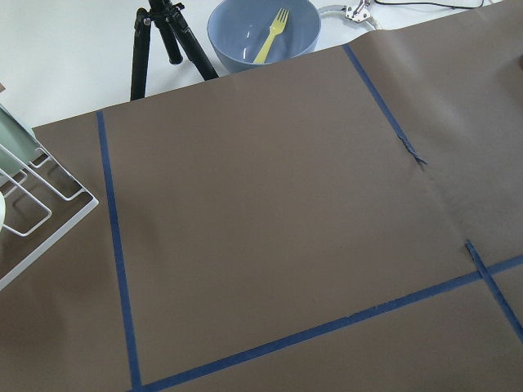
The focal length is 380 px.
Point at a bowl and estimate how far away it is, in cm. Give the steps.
Pixel: (239, 24)
Edges: (208, 36), (317, 36)
Size in pixels = 317 − 208 = 109 px
Physical size ≈ 18.6 cm
Depth = focal length × physical size / size in pixels = 380 × 18.6 / 109 = 64.8 cm
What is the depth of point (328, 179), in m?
0.499
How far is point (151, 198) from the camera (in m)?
0.497
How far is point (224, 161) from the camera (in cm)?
51.9
